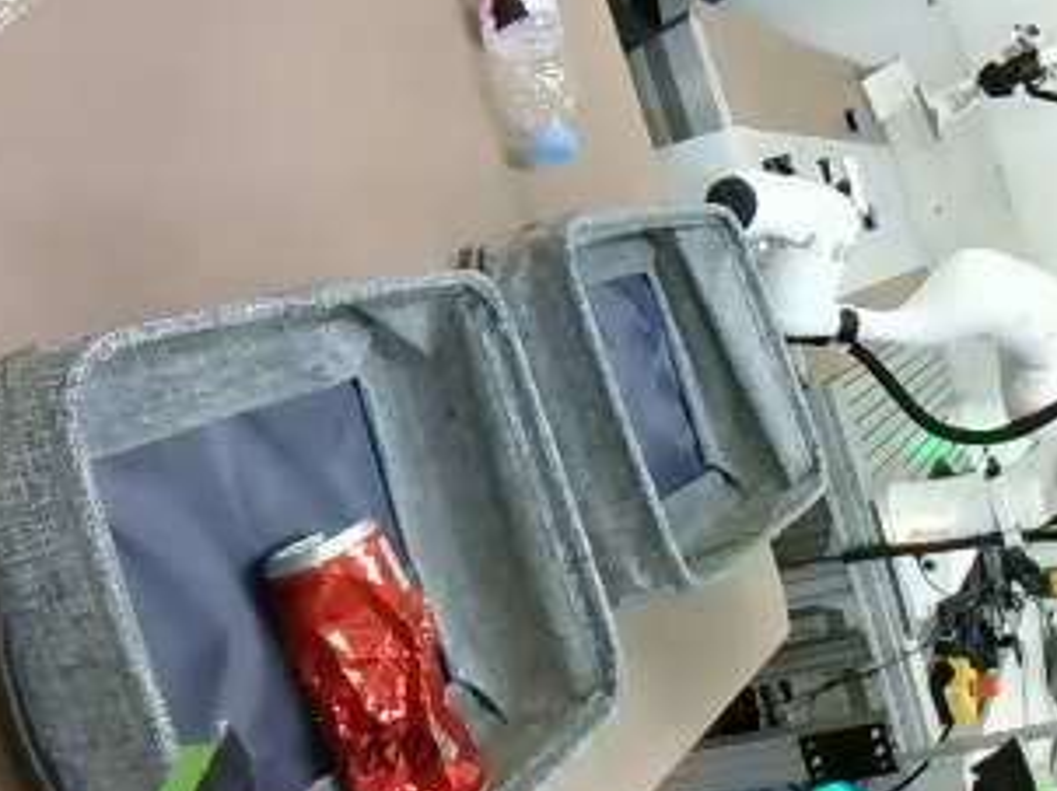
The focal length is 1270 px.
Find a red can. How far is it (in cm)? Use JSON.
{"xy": [362, 635], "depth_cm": 50.4}
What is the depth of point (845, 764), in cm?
205.6
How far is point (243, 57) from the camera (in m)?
0.586
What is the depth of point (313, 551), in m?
0.497
